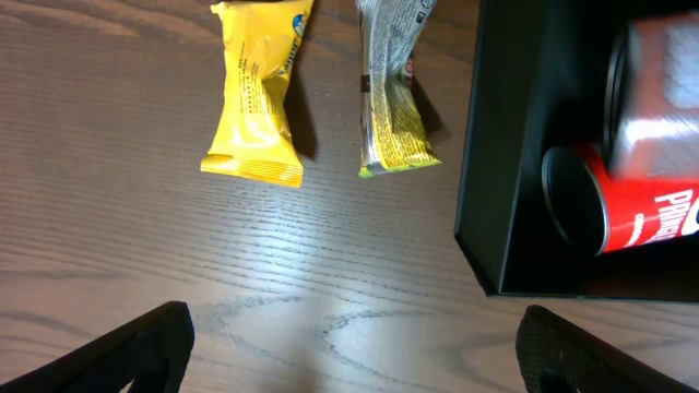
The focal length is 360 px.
How far must you still advance to be level with the yellow packet at 251,153, in cm?
Answer: roughly 13.7 cm
What left-right and up-down translation of the end effector aligns it with the yellow packet at 251,153, leaving depth alone, in cm?
Answer: left 6.1 cm, up 0.1 cm
